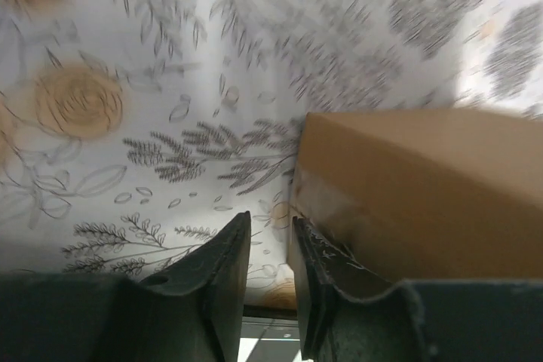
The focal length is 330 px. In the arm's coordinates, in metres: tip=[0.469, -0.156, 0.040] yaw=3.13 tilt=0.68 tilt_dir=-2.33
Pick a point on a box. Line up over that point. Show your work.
Box: at (447, 191)
Spot straight below the gripper: (252, 207)
Gap right in the picture ≈ 0.023 m
Gap up in the picture ≈ 0.037 m
Picture right, in the arm's axes = (cos(yaw), sin(yaw)) = (cos(3.13), sin(3.13)) = (-1.000, 0.012)
Picture up, in the arm's axes = (-sin(yaw), cos(yaw)) = (-0.012, -1.000)
Move = gap right * picture right + gap up * picture up = 0.023 * (-1.000, 0.012) + 0.037 * (-0.012, -1.000) = (-0.023, -0.037) m
New position = tip + move = (0.469, -0.156) + (-0.023, -0.037) = (0.446, -0.193) m
Length of the move = sqrt((-0.023)^2 + (-0.037)^2) = 0.044 m
Lined up to begin with (within 0.02 m)? 0.044 >= 0.02, so no
